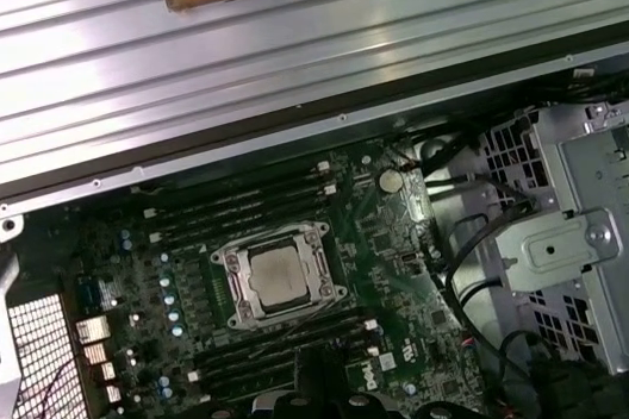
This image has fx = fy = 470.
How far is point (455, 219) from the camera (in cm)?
42.7
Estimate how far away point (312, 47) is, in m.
0.45
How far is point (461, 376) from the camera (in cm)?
39.9
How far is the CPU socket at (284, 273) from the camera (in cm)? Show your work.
Real size ≈ 8.3 cm
Edge pixels: (231, 288), (326, 262)
Apparent size = √((326 − 231)² + (288 − 262)²) = 98 px
Depth = focal length × real size ÷ apparent size = 470 × 8.3 ÷ 98 = 39.8 cm
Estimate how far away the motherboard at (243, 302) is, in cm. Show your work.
Real size ≈ 30.1 cm
Edge pixels: (70, 330), (436, 273)
Apparent size = √((436 − 70)² + (330 − 273)²) = 370 px
Depth = focal length × real size ÷ apparent size = 470 × 30.1 ÷ 370 = 38.2 cm
